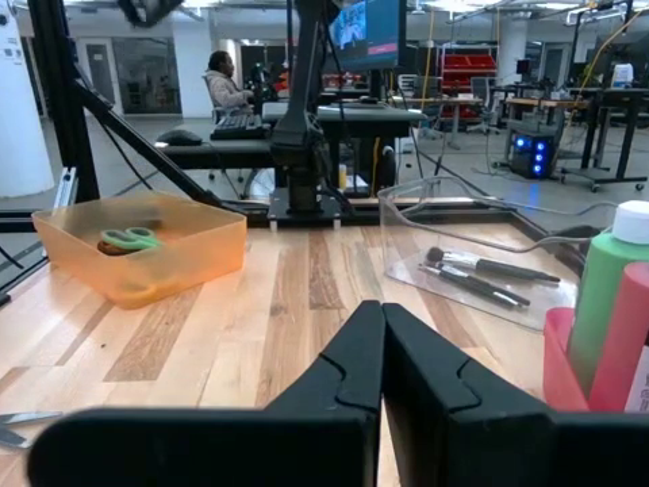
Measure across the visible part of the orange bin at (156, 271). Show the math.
Actual size ≈ 25.8 cm
Edge pixels: (56, 264), (245, 230)
Apparent size = √((245 − 56)² + (264 − 230)²) = 192 px
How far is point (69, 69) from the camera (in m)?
0.644
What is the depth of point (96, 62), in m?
3.968
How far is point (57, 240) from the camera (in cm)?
55.6
